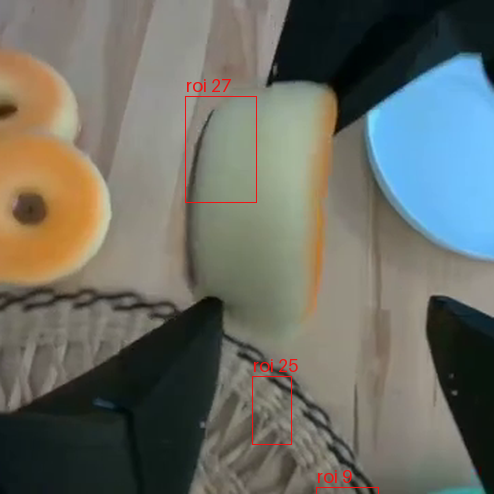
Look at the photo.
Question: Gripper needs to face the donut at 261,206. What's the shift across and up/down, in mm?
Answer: 18 mm to the left, 28 mm up

